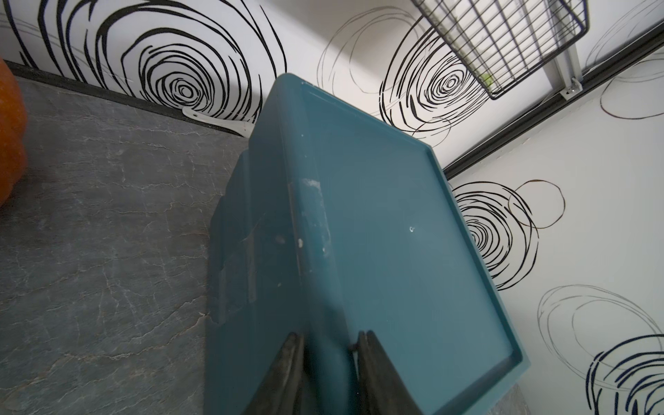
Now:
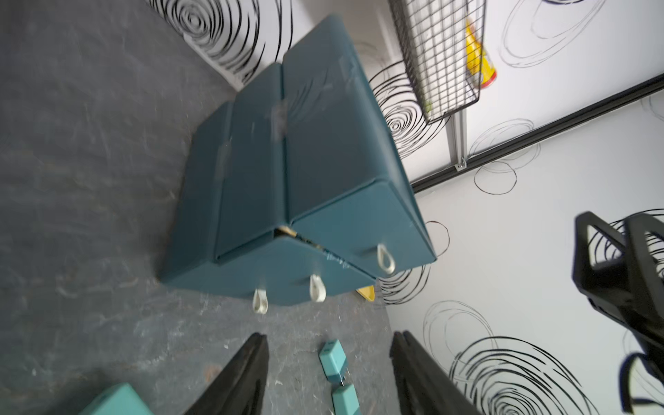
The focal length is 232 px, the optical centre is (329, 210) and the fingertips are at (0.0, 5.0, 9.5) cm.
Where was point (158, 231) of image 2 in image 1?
[195, 363]
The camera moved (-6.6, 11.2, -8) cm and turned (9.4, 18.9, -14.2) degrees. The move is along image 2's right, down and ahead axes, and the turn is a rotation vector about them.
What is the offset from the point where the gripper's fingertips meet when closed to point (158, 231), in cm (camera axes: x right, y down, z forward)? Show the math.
In image 1: (195, 363)
Lens distortion: small
With the camera's turn undone = (195, 363) rotated by (-9.4, -18.9, 14.2) degrees = (-43, 430)
Parallax in x = -43 - 158 = -201 px
Pixels from centre = -43 - 329 = -372 px
Depth = (focal length * move right - pixels from centre * move ahead) / parallax = (232 * (-6.6) - (-372) * (-8)) / (-201) = (-1531.2 - 2976) / (-201) = -4507.2 / (-201) = 22.4 cm
Right of the camera: about -16.6 cm
Down from the camera: about 1.9 cm
From the fingertips = (right, down, depth) - fingertips = (-16.6, 1.9, 22.4) - (0.0, 5.0, 9.5) = (-16.6, -3.1, 12.9) cm
If I closed now, would that point be between the fingertips? no
